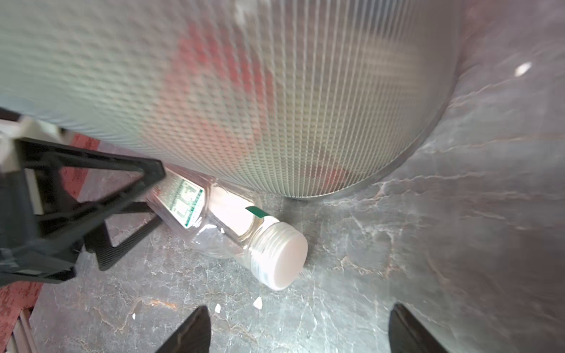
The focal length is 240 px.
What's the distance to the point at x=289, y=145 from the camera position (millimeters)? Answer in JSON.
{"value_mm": 118}

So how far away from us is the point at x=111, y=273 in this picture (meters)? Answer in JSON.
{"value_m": 0.361}

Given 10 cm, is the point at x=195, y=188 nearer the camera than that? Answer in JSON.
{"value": false}

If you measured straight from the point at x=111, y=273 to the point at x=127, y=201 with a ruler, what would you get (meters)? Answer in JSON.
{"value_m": 0.255}

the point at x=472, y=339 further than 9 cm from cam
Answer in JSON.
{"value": true}

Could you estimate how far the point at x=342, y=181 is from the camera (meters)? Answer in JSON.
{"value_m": 0.162}

